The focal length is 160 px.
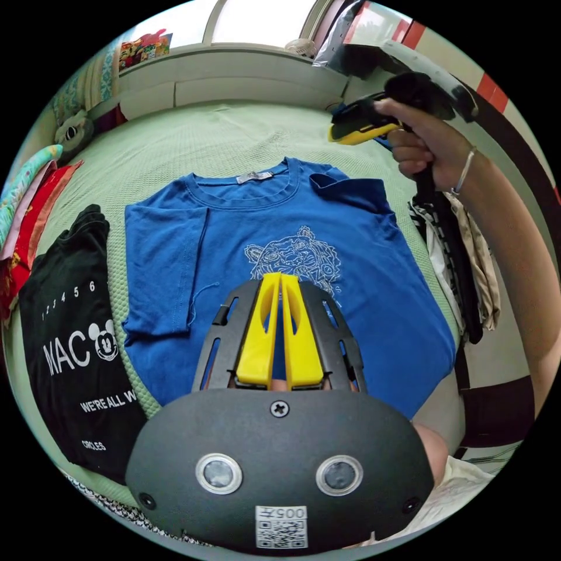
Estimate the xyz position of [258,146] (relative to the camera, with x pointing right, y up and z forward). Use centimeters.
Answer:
(-7.0, 38.8, 36.6)

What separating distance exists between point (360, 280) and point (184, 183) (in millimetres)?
358

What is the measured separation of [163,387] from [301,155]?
0.58 m

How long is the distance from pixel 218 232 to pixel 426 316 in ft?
1.37

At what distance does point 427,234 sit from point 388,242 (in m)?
0.17

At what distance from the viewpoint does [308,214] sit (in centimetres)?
28.3

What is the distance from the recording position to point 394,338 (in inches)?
9.03

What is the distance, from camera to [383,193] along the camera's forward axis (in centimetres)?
30.8

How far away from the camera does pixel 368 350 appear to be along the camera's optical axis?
0.710ft

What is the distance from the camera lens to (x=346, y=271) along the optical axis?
0.835 ft

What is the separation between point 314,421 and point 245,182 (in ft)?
1.14

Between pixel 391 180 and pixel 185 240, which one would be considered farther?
pixel 391 180

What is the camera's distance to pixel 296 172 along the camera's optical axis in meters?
0.32

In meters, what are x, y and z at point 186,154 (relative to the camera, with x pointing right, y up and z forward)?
(-0.251, 0.335, 0.300)

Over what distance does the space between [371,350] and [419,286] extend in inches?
7.58

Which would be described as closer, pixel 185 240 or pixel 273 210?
pixel 185 240

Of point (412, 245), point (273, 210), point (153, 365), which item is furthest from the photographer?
point (412, 245)

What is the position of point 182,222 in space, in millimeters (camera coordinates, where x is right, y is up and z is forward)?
(-157, 96, 217)

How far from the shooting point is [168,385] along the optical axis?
13.8 centimetres

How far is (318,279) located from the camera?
239 millimetres

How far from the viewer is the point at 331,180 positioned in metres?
0.32

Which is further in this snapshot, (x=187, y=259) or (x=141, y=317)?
(x=187, y=259)

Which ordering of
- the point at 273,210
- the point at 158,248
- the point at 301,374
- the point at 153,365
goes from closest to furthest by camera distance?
the point at 301,374
the point at 153,365
the point at 158,248
the point at 273,210
